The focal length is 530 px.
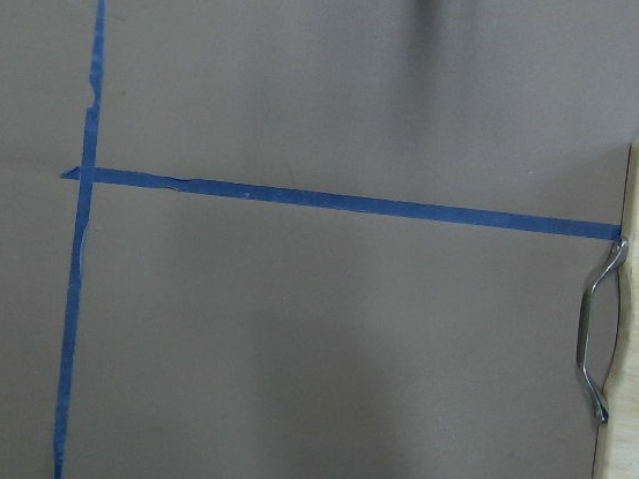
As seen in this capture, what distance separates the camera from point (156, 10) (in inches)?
14.34

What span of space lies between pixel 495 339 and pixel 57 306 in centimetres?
30.0

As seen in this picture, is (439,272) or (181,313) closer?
(439,272)

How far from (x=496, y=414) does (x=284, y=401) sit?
14.0 centimetres

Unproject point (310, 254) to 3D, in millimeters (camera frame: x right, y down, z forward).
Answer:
(-6, 10, 357)

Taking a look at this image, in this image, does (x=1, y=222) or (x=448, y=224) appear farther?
(x=1, y=222)

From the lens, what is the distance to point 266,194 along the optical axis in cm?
35.9

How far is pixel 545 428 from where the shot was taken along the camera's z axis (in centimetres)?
34.2

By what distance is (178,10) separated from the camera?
362mm

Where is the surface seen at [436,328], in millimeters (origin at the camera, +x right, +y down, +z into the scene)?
(77, 58, 349)

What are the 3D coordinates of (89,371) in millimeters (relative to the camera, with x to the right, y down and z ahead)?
(-160, 92, 379)

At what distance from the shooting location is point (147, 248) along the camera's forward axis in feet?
1.217

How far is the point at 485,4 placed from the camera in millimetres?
337

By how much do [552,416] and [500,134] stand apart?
7.30 inches

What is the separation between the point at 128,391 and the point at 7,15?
275 millimetres

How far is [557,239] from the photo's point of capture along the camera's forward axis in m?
0.337

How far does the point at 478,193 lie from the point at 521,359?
0.366 feet

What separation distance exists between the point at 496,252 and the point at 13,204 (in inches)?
13.10

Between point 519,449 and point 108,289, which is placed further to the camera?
point 108,289

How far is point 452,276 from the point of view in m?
0.346

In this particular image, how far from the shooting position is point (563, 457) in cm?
34.1
